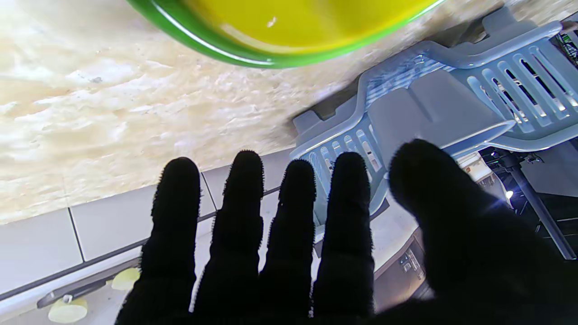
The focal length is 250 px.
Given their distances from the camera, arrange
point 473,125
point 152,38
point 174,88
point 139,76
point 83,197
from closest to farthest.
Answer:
point 152,38, point 139,76, point 174,88, point 473,125, point 83,197

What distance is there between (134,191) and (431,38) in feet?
1.789

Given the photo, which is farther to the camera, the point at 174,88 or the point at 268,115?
the point at 268,115

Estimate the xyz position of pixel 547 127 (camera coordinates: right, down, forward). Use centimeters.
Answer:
(32.4, -4.1, 29.1)

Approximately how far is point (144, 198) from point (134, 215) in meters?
0.035

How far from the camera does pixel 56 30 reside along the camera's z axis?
131mm

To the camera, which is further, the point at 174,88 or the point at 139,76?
the point at 174,88

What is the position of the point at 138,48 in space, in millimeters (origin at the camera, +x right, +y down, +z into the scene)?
(-94, -76, 165)

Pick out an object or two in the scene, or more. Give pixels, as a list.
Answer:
- green bowl (198, 39)
- yellow bowl (298, 20)

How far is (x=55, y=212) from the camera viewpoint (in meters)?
0.386

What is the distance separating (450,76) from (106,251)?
0.557 metres

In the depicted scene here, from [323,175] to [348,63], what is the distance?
0.172 metres

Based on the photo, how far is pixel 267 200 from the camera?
60.4 centimetres

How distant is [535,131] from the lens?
29.6 cm

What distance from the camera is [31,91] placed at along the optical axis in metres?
0.161

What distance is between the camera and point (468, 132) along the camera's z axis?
0.260 meters

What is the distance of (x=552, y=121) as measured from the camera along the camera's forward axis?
28.8 cm

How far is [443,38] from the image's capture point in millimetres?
349
